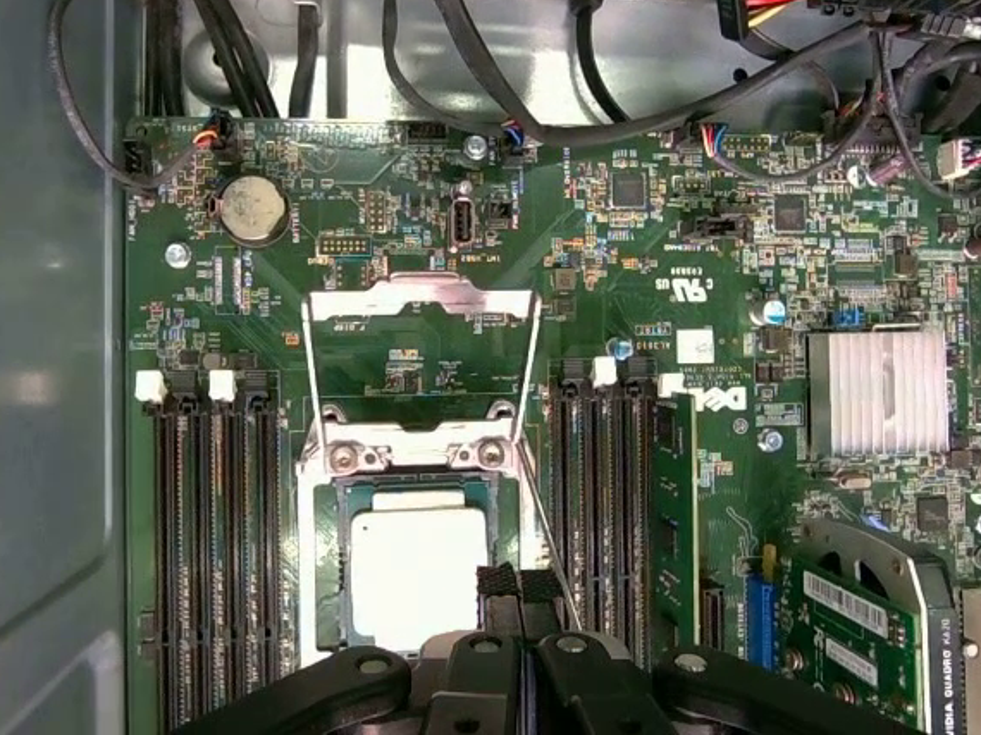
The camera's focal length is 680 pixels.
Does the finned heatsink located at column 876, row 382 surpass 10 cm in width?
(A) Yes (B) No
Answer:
(B)
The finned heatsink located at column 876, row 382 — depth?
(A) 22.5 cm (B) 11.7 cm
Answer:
(A)
